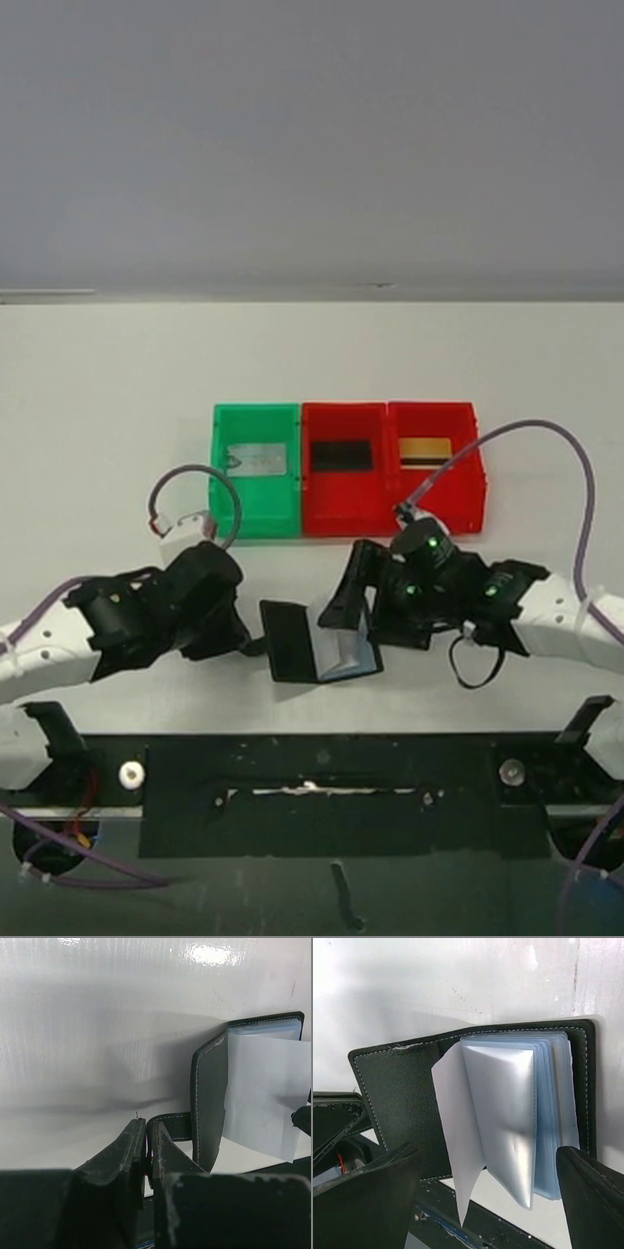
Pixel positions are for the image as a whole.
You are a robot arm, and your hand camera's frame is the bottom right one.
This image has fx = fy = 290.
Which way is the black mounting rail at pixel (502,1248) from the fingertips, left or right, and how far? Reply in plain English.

Measured sideways from the fingers, the position of the black mounting rail at pixel (502,1248) is 0.6 cm right.

